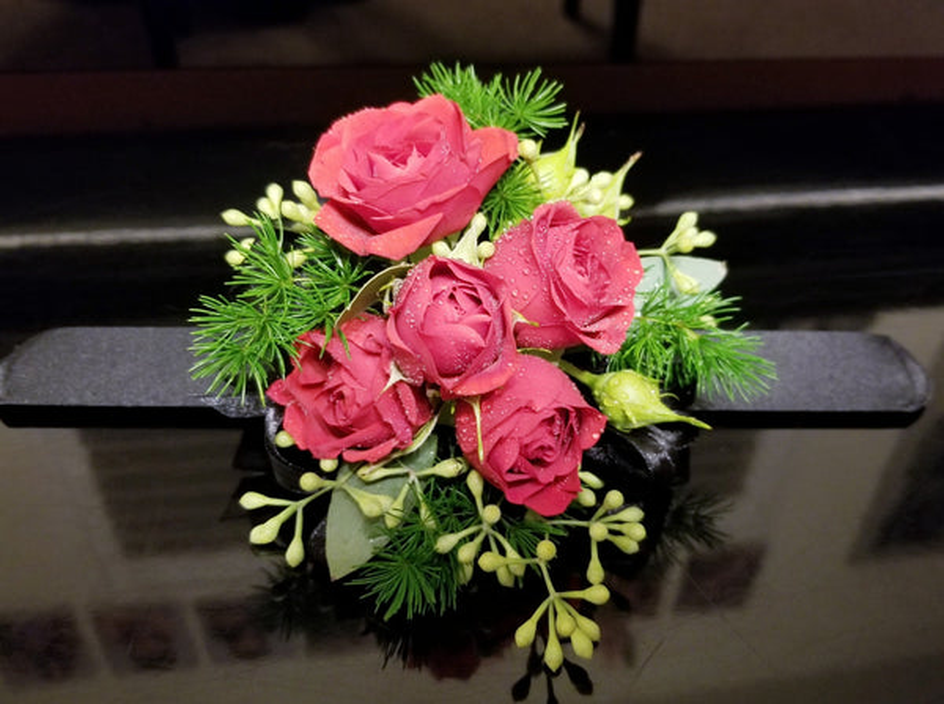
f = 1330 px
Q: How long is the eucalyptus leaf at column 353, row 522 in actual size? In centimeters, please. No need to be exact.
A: Roughly 4 cm
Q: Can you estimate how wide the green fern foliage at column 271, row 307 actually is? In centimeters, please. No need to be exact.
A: Roughly 3 cm
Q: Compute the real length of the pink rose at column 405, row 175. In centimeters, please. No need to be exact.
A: Roughly 5 cm
